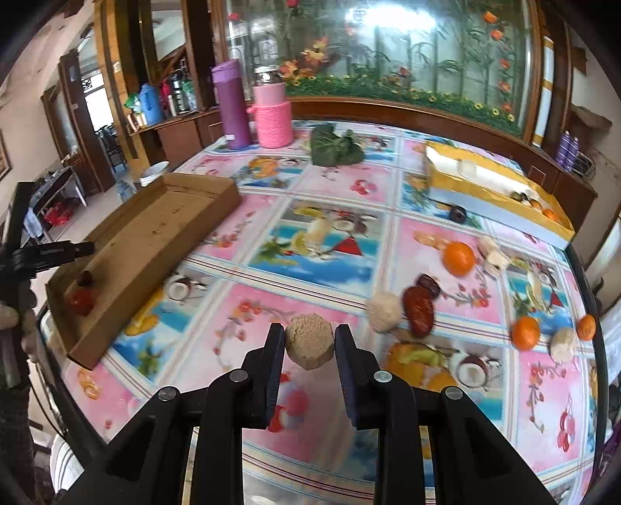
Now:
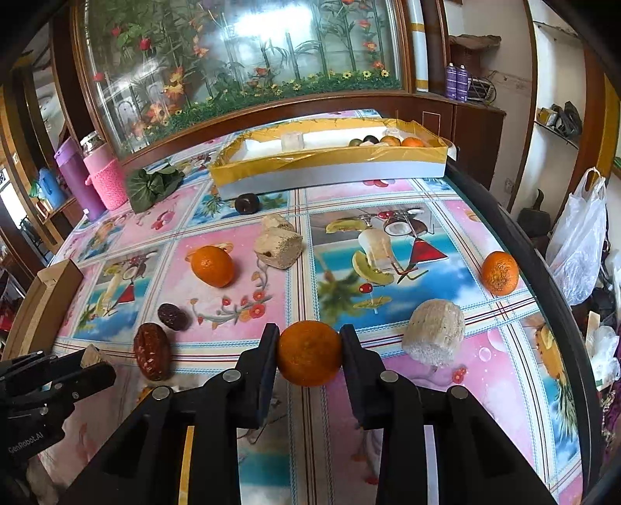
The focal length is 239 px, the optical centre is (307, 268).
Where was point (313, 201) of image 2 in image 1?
[498, 234]
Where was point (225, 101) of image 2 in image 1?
[361, 85]
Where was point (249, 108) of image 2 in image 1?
[384, 101]
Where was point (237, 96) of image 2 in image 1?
[375, 85]
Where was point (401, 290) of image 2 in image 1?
[547, 317]
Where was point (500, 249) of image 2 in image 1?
[585, 314]
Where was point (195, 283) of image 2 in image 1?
[433, 264]
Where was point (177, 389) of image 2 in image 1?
[433, 348]
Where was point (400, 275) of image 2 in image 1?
[546, 308]
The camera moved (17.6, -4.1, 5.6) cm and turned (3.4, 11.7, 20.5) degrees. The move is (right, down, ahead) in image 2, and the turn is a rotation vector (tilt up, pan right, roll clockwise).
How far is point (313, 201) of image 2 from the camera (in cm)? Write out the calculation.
In image 1: (498, 234)
Lens distortion: too large to triangulate
Depth: about 24.9 cm
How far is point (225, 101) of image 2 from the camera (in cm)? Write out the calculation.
In image 1: (361, 85)
Lens distortion: too large to triangulate
Depth: about 99.5 cm
